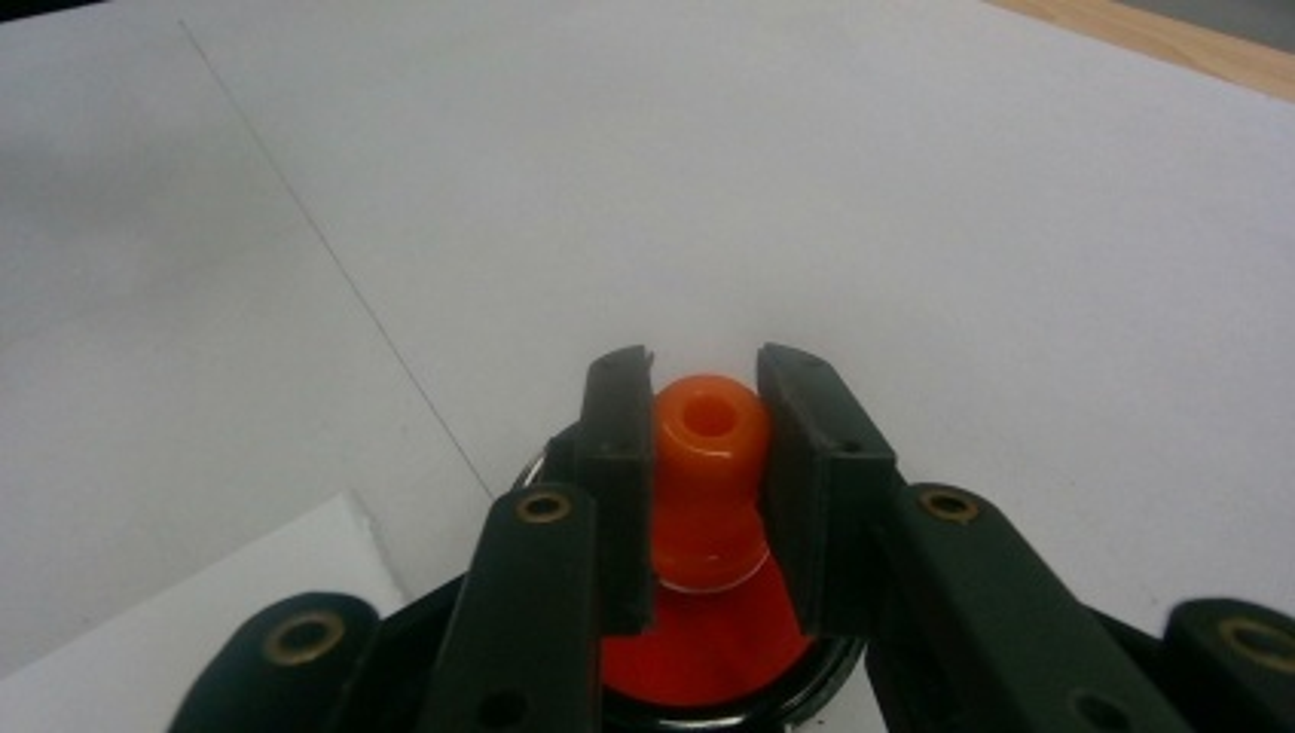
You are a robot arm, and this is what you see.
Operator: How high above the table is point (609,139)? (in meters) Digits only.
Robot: 0.000
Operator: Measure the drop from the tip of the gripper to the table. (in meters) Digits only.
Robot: 0.035
